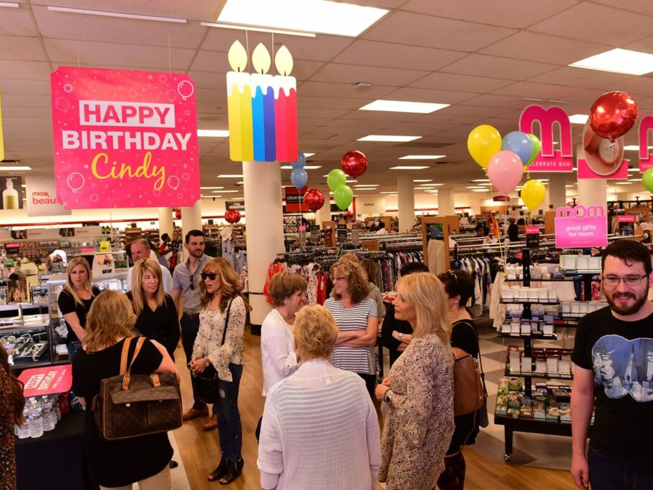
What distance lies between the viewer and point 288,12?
3430 mm

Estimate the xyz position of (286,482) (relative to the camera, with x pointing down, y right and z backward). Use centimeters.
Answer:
(85, -15, -173)

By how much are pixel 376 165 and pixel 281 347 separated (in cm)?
1142

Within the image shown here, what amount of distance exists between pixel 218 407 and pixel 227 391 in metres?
0.21

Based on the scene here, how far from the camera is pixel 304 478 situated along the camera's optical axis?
5.55ft

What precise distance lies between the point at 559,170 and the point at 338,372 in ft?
20.7

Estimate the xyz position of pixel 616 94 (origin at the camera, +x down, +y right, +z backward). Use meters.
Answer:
(-1.54, 2.96, -4.95)

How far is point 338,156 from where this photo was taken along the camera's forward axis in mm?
11605

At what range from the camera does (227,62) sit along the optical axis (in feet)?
14.7

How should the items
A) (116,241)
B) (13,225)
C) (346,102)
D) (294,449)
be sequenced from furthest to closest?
(13,225)
(116,241)
(346,102)
(294,449)

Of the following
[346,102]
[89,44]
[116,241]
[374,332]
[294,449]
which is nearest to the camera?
[294,449]

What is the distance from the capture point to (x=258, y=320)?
7.92 meters

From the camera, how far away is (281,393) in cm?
170

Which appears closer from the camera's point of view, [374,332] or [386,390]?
[386,390]

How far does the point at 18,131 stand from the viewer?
713 centimetres

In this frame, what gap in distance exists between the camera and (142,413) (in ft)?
7.07

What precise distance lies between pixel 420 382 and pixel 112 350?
56.2 inches

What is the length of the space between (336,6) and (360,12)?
199 millimetres

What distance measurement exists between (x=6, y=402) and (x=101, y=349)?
18.1 inches

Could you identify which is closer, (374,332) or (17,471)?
(17,471)

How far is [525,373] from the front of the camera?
3805mm

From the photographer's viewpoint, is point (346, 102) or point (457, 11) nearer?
point (457, 11)

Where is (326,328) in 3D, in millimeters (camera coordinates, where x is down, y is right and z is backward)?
(322, 1, -1856)
